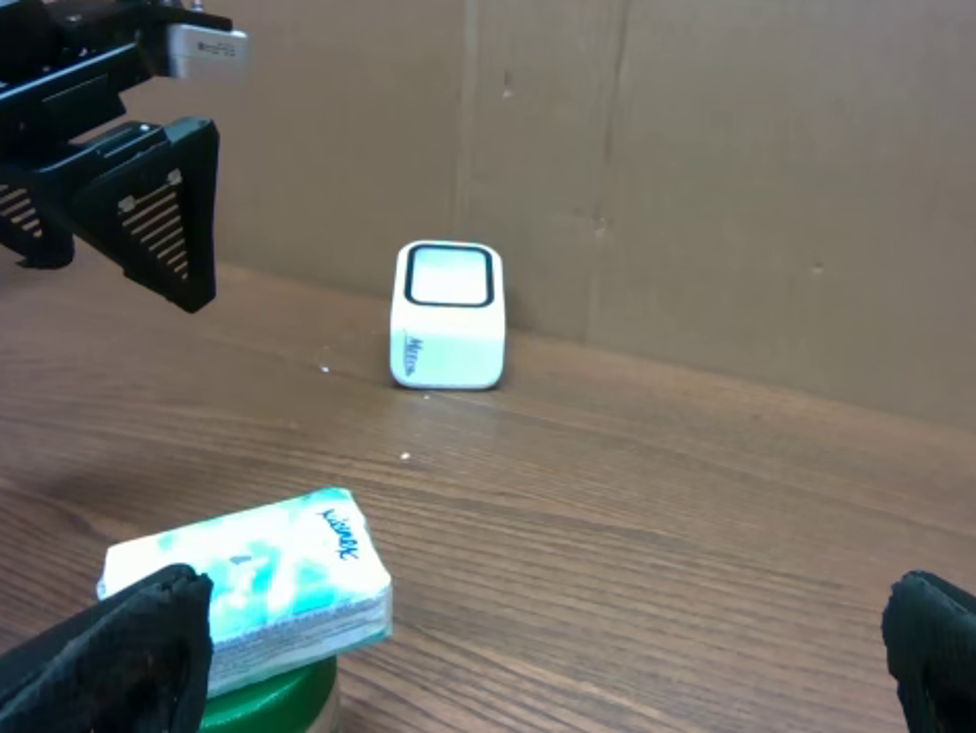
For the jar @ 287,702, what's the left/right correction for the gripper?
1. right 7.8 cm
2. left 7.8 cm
2.

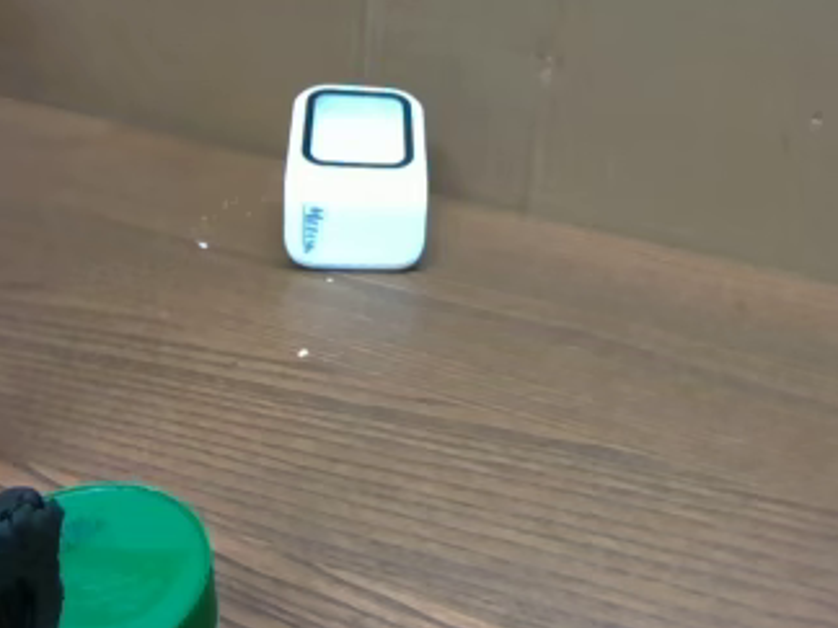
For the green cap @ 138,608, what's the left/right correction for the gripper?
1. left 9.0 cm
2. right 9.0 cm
1.

